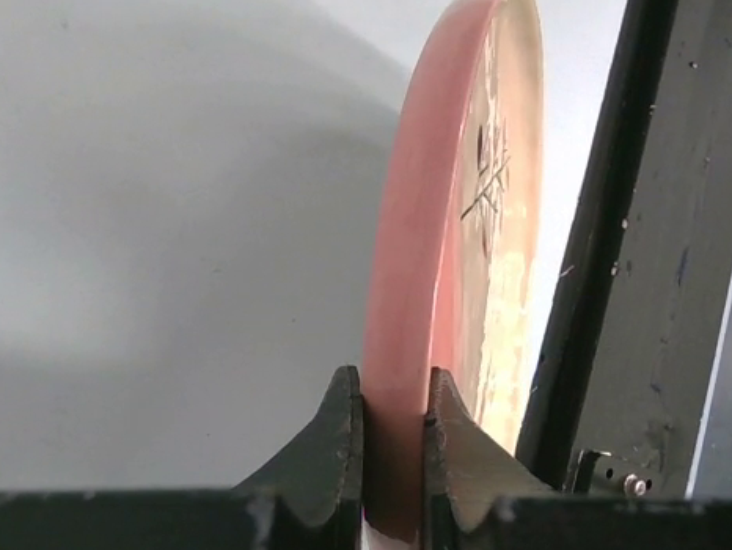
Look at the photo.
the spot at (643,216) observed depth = 364mm
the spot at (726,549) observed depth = 30mm
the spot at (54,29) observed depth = 208mm
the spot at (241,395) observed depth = 234mm
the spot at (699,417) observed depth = 390mm
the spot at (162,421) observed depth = 220mm
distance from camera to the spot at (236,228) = 236mm
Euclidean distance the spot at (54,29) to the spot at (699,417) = 410mm
